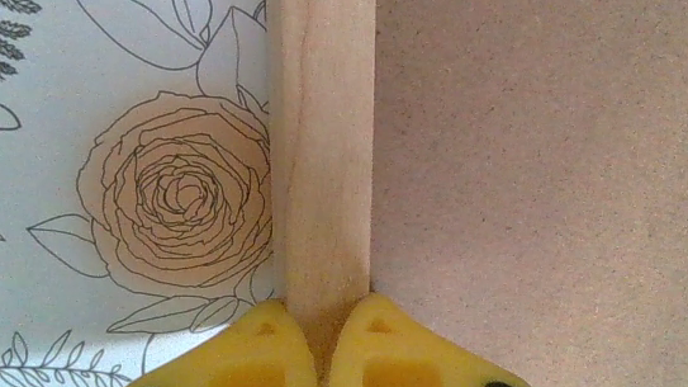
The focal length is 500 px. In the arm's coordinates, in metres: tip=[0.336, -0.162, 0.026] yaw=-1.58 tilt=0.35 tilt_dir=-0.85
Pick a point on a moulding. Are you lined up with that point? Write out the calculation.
Moulding: at (322, 99)
Where the gripper would land: (309, 304)
Gap right in the image ≈ 0.001 m
Gap up in the image ≈ 0.044 m
Image right, in the arm's axes = (cos(yaw), sin(yaw)) = (cos(-1.58), sin(-1.58)) = (-0.009, -1.000)
Image up, in the arm's axes = (-sin(yaw), cos(yaw)) = (1.000, -0.009)
Move = gap right · image right + gap up · image up = 0.001 · (-0.009, -1.000) + 0.044 · (1.000, -0.009) = (0.044, -0.001) m
Goal = tip + move = (0.336, -0.162) + (0.044, -0.001) = (0.380, -0.163) m
Length of the move = √(0.044² + (-0.001)²) = 0.044 m
Lined up (within 0.02 m)? 0.044 ≥ 0.02, so no
